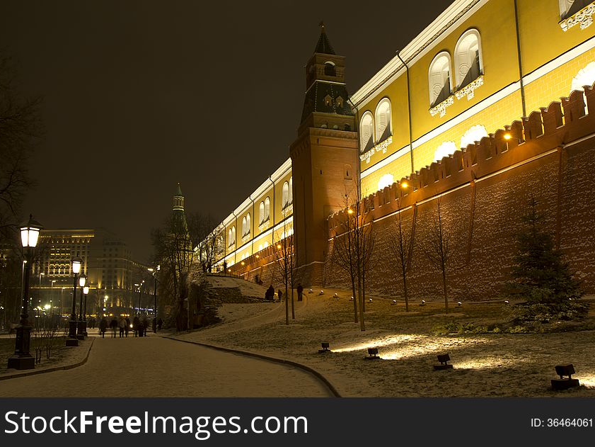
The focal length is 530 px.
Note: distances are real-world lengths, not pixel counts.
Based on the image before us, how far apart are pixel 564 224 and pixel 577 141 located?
2704 mm

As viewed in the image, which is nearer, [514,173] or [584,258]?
[584,258]

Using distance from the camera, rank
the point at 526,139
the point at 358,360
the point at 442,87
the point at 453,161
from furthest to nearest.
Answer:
the point at 442,87, the point at 453,161, the point at 526,139, the point at 358,360

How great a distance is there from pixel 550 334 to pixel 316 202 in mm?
26815

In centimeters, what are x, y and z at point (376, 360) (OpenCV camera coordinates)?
(143, 246, 948)

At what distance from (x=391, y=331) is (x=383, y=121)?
2407 centimetres

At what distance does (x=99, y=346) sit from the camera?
1892cm

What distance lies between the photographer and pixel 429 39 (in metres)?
29.9

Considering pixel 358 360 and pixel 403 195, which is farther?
pixel 403 195

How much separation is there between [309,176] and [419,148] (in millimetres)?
8954

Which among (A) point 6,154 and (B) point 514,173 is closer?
(A) point 6,154

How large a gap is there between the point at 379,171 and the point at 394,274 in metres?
10.9

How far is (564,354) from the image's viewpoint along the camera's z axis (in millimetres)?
7586

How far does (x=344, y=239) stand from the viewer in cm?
3094

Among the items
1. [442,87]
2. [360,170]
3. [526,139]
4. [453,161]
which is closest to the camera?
[526,139]

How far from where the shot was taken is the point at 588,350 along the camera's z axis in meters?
7.77

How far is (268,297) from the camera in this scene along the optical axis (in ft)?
103

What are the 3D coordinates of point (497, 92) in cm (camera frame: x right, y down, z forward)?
(922, -605, 2427)

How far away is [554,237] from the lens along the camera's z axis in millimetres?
16654

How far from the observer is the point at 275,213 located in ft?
181

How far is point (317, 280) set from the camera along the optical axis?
34524 millimetres

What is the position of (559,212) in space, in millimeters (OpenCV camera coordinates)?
(8415, -340, 16824)
